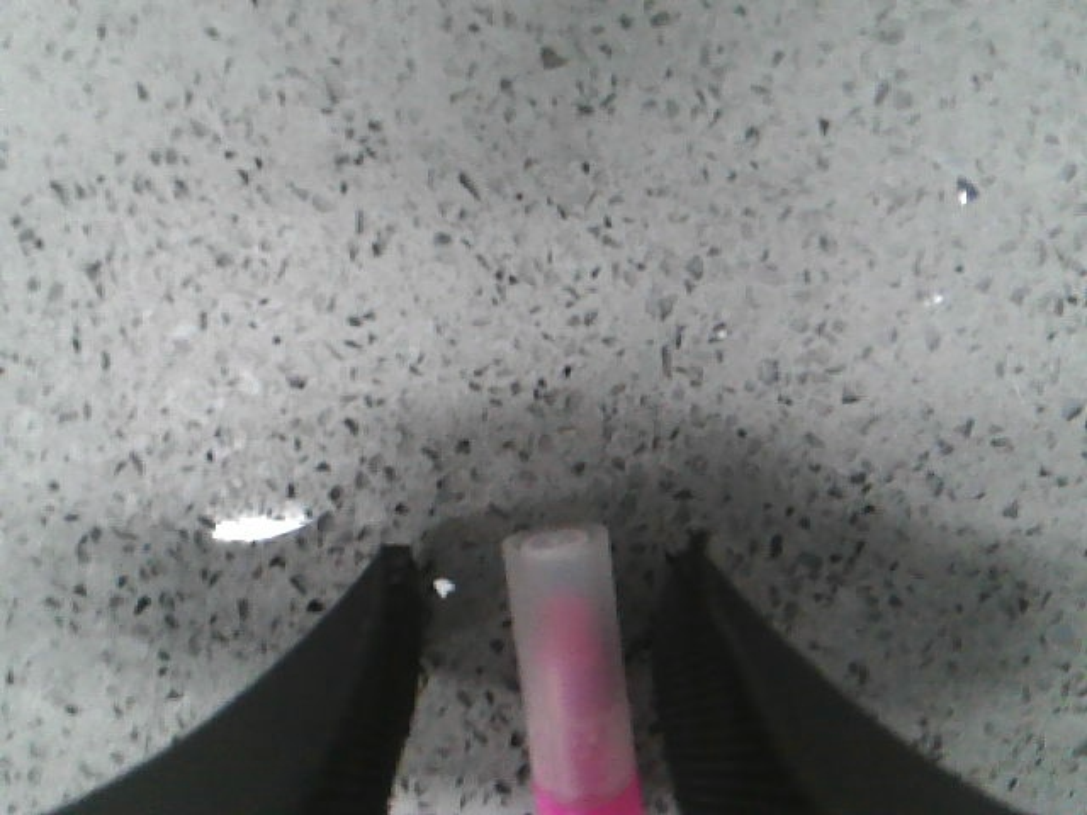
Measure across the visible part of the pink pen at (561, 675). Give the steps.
Actual span ≈ 1.4 cm
Edges: (521, 681), (622, 668)
Span in pixels = sqrt((622 - 521)^2 + (681 - 668)^2) = 102 px
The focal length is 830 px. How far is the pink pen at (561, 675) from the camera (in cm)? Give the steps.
Distance from the camera = focal length * actual span / span in pixels = 830 * 1.4 / 102 = 11.4 cm
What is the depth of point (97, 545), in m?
0.12
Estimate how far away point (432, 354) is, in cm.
12.2
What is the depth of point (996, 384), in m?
0.12
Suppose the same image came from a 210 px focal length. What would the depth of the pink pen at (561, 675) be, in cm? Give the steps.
Distance from the camera = focal length * actual span / span in pixels = 210 * 1.4 / 102 = 2.9 cm
